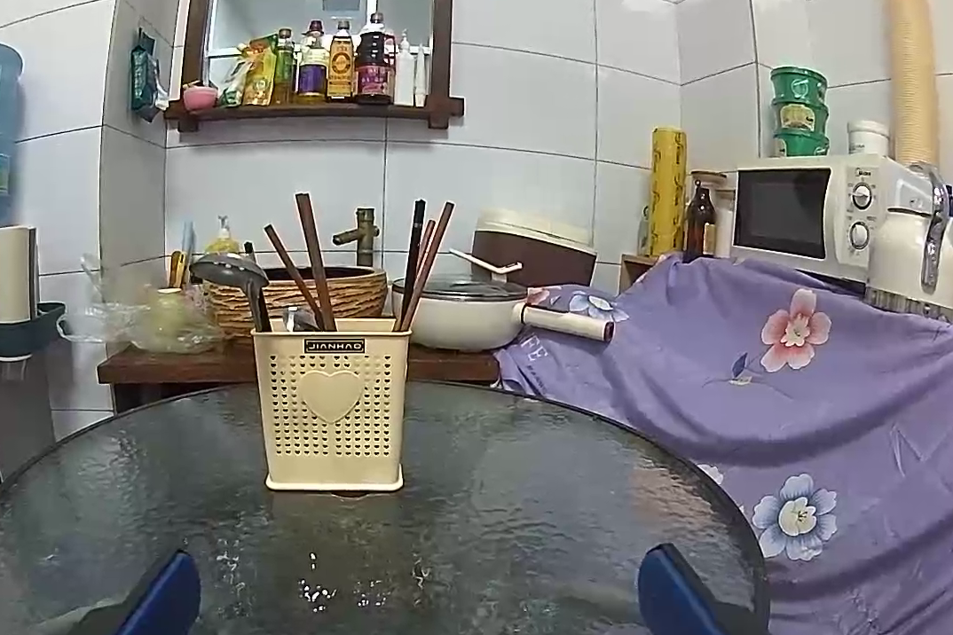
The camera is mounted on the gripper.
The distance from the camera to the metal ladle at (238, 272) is 42.6 cm.
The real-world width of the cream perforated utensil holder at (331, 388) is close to 13.3 cm.
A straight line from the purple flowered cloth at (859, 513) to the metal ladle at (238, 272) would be 81.2 cm long.
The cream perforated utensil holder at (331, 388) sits 49.5 cm from the camera.
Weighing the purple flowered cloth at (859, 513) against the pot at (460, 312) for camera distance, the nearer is the purple flowered cloth.
